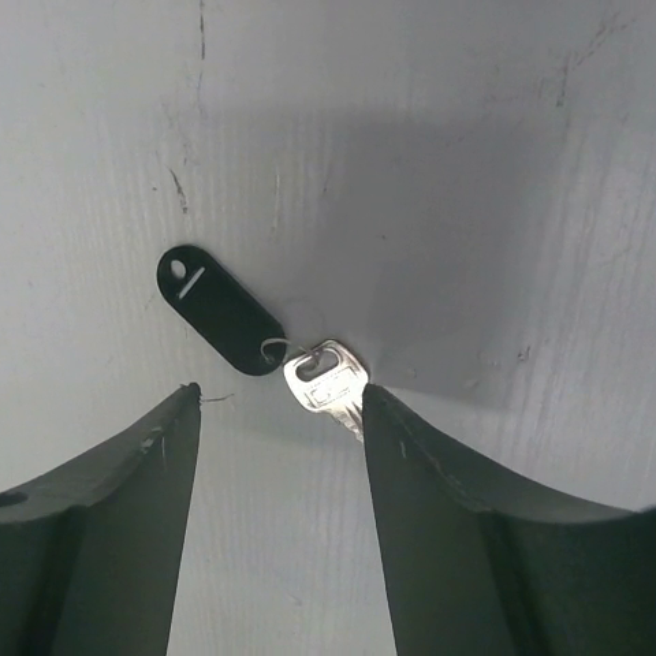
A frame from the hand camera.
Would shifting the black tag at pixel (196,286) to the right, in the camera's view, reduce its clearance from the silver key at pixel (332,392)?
Yes.
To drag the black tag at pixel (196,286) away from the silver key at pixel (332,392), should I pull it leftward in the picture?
Yes.
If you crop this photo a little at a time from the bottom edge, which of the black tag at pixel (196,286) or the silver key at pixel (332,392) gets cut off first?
The silver key.
